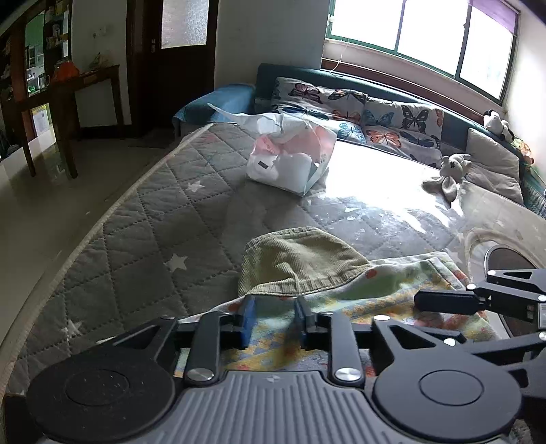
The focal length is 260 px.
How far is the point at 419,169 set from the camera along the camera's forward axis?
440 millimetres

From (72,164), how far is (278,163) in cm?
206.0

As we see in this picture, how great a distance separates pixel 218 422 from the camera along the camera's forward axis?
0.132 ft

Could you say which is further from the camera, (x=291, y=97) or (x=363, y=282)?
(x=291, y=97)

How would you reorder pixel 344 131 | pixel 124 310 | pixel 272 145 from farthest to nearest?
pixel 344 131 > pixel 272 145 > pixel 124 310

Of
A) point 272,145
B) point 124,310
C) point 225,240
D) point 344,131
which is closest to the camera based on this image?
point 124,310

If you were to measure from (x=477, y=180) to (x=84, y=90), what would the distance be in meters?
3.521

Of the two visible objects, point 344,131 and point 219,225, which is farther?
point 344,131

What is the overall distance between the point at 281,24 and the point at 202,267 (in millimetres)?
1834

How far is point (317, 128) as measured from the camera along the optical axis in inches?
12.51

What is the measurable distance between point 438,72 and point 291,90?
5.333 ft

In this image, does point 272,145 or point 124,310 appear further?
point 272,145

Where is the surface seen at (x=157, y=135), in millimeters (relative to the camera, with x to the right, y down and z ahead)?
(-1093, -984, 2046)

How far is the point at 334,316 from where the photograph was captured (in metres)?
0.105

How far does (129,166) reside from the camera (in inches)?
64.53

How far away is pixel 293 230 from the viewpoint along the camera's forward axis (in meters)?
0.225

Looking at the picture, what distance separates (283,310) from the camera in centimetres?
16.6

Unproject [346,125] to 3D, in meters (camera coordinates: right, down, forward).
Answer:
(0.419, -0.672, 1.337)

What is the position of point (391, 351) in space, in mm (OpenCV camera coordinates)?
(36, 35, 68)

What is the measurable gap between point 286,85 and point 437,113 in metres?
1.044

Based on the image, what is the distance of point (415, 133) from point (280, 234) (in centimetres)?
162.5

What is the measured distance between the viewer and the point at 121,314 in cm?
16.9

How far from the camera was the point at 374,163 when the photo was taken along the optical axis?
1.372 ft
